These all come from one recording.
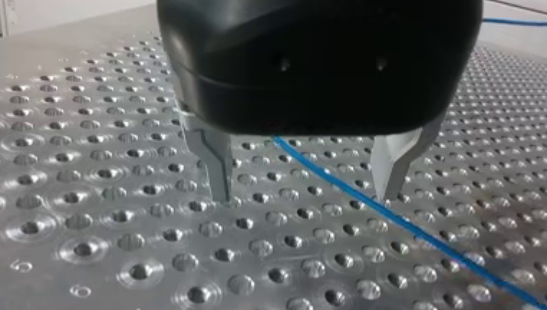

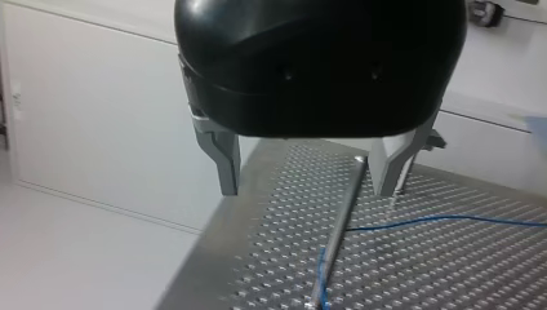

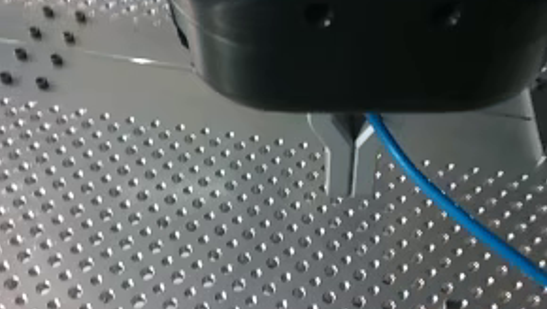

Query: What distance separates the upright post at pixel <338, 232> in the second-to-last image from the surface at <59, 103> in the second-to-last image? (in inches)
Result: 53.8
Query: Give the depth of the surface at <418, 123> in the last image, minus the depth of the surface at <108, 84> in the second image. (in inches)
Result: -32.8
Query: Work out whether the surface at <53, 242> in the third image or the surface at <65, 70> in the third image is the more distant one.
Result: surface at <65, 70> in the third image
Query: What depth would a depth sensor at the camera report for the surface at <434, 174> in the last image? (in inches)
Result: 17.7
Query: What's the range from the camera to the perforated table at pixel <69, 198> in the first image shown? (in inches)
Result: 6.3
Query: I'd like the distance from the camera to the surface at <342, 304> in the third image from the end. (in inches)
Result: 5.6
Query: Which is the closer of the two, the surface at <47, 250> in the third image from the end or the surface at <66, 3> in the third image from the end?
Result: surface at <47, 250> in the third image from the end
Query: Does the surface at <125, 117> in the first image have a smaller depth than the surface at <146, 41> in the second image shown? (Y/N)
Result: Y.
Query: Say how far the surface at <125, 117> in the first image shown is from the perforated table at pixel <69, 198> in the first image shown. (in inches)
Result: 2.9
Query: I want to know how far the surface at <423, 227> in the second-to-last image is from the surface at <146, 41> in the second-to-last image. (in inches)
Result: 40.8
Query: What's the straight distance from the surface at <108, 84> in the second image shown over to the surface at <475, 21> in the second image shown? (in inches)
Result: 47.3
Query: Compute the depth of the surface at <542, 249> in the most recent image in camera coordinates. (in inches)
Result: 16.2
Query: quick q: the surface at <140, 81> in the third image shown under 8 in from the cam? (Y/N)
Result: N.
